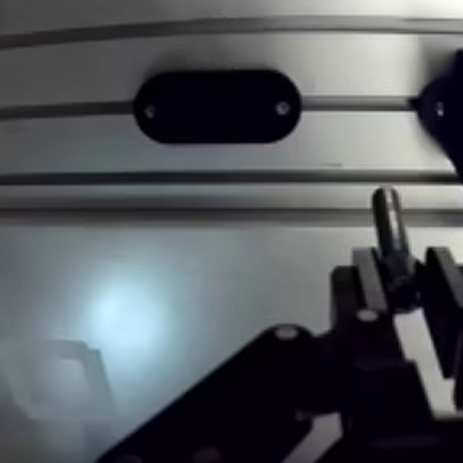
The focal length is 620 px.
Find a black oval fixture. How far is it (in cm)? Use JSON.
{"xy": [200, 108], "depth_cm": 36.3}
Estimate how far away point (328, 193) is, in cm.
40.6
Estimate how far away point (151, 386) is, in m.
0.48
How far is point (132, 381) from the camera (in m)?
0.48
